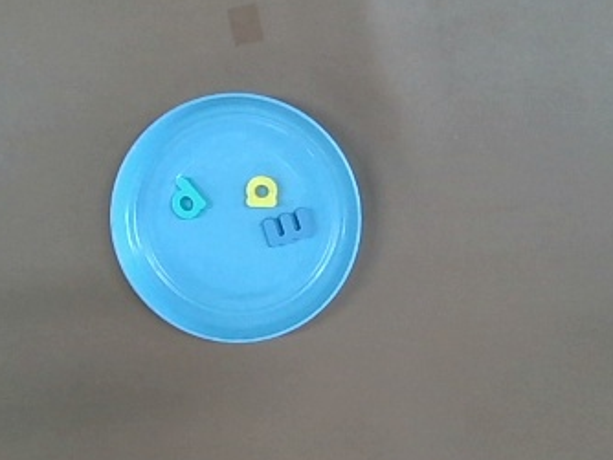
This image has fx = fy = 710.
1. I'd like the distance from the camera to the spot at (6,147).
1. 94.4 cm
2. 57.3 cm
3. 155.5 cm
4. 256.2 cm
2. 57.3 cm
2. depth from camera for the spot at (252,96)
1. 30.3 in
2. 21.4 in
2. 21.4 in
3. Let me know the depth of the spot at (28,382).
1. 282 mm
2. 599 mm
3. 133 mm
2. 599 mm
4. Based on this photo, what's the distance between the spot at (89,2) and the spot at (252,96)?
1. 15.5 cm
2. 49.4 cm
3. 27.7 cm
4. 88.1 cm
1. 15.5 cm
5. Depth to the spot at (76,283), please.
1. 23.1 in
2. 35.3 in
1. 23.1 in
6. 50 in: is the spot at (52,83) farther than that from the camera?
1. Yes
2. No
2. No
